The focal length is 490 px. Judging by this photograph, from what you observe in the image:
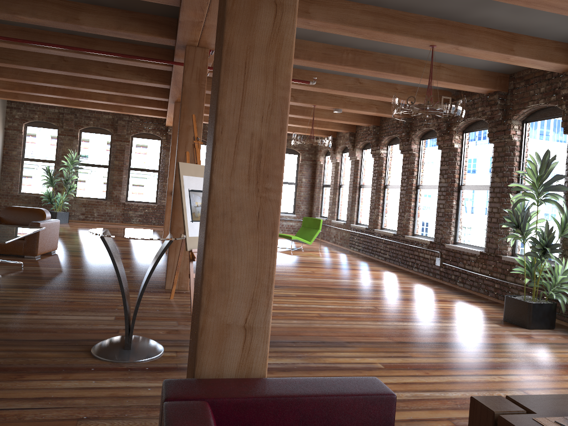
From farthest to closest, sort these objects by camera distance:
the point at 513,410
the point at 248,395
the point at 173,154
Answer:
the point at 173,154 > the point at 513,410 > the point at 248,395

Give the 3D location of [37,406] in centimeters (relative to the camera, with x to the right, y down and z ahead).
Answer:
(-139, 122, 278)

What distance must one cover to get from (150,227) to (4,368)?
38.5 feet

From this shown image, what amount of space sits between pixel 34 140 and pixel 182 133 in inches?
401

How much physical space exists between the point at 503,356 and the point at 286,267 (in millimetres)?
4802

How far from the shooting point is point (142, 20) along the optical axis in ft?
19.8

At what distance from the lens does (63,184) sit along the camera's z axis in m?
13.8

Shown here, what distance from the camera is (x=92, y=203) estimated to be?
47.9ft

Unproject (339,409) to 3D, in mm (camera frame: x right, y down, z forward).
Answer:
(201, 800, 1792)

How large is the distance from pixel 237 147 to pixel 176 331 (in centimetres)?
298

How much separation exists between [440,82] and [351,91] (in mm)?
1632

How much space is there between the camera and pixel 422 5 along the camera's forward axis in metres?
5.10

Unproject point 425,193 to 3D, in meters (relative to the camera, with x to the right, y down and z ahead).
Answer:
(2.81, 0.07, 9.80)

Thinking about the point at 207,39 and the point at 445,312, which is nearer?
the point at 207,39

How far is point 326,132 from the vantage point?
47.2 feet

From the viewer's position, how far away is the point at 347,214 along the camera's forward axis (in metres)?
13.2

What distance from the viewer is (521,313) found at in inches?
227

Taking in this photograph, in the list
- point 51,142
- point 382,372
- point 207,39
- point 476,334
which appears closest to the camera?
point 382,372

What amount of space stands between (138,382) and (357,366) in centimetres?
169

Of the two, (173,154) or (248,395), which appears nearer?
(248,395)

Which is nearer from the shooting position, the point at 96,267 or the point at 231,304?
the point at 231,304

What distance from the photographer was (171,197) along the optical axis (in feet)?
34.3

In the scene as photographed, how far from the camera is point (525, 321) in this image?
18.7 ft
